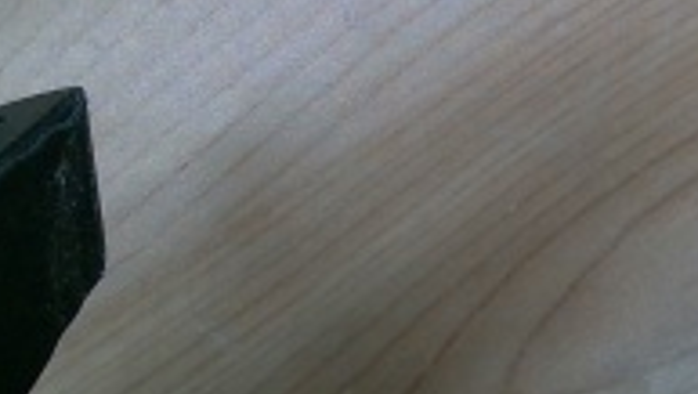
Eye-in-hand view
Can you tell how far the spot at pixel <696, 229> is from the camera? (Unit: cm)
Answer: 11.5 centimetres
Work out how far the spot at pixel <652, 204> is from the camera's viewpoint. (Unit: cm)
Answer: 11.5 centimetres
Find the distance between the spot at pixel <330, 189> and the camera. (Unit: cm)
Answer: 12.0 centimetres
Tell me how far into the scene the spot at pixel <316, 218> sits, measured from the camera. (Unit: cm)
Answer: 12.1 centimetres
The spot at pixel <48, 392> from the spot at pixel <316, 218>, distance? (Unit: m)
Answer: 0.050 metres
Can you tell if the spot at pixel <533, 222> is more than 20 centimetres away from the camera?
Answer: No
